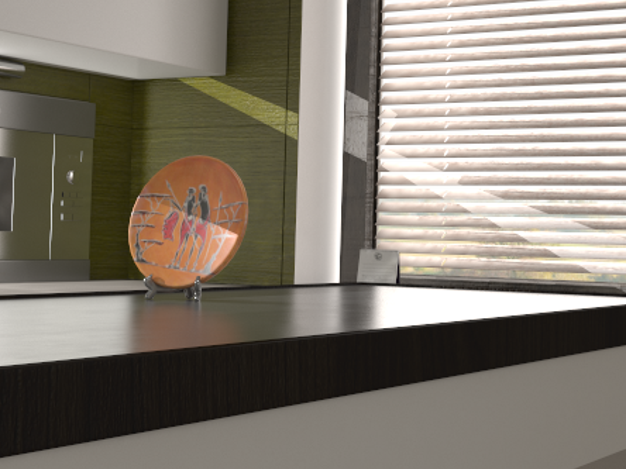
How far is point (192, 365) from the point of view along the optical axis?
928 mm

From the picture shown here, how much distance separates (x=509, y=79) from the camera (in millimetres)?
3076

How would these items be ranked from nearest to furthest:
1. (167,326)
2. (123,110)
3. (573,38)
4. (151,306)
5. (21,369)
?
(21,369) < (167,326) < (151,306) < (573,38) < (123,110)

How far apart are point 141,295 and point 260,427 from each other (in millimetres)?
815

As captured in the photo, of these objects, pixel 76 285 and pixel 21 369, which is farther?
pixel 76 285

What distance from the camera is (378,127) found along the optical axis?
129 inches

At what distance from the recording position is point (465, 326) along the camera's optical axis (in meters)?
1.27

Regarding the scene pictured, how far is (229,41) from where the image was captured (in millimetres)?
3321

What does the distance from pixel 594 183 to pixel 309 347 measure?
200 cm

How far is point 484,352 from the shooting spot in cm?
131

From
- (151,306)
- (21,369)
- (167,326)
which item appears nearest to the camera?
(21,369)

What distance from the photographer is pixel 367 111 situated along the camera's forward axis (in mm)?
3258

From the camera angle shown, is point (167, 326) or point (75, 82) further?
point (75, 82)

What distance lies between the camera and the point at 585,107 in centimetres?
295

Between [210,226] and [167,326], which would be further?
[210,226]

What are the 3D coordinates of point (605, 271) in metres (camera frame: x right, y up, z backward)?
(0.69, -0.09, -2.91)

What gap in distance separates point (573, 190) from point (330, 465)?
2.01 meters

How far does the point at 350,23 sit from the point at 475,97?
416mm

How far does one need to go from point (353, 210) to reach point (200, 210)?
161 centimetres

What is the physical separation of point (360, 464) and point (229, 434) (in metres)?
0.19

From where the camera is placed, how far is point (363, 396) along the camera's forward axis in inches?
44.4

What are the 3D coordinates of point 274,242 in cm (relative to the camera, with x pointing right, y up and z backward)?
(-10, -2, -323)

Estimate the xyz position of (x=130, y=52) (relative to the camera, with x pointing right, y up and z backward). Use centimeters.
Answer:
(-43, 43, -301)
